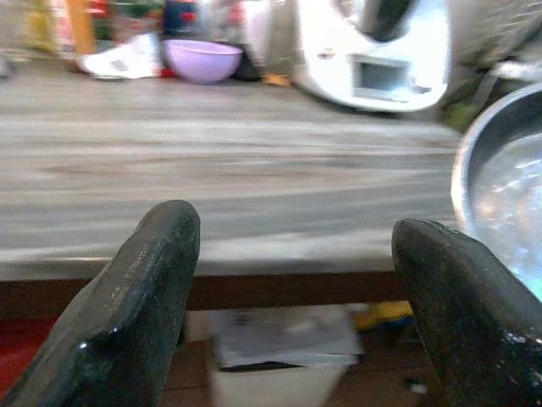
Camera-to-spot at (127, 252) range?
7.2 cm

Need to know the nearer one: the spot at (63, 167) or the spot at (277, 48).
the spot at (63, 167)

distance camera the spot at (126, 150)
35.6 cm

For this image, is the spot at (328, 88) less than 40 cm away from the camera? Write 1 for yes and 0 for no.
0

